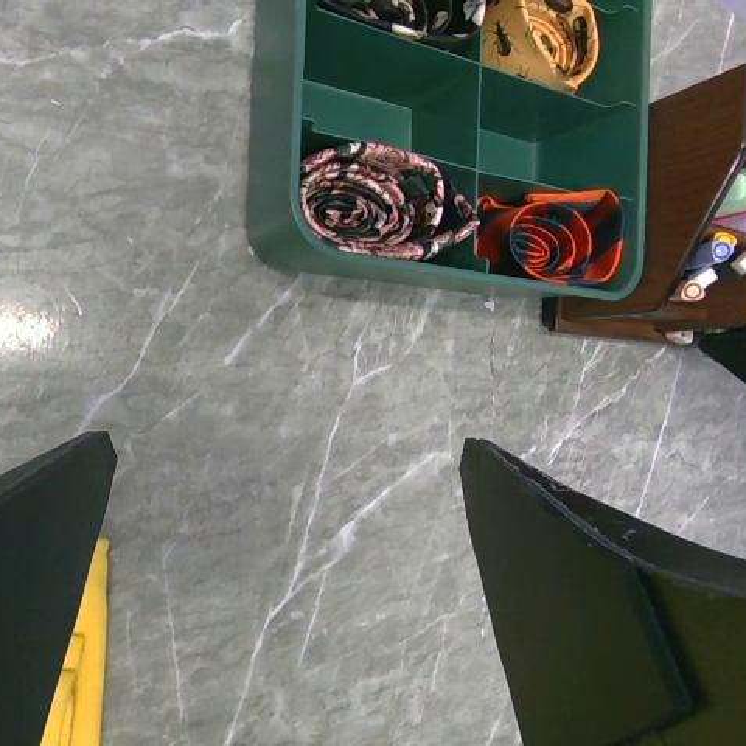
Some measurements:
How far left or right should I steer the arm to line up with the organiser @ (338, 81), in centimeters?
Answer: 1.9 cm right
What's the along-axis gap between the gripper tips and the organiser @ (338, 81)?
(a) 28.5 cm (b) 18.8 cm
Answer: a
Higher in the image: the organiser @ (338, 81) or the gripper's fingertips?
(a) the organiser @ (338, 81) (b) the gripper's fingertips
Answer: a
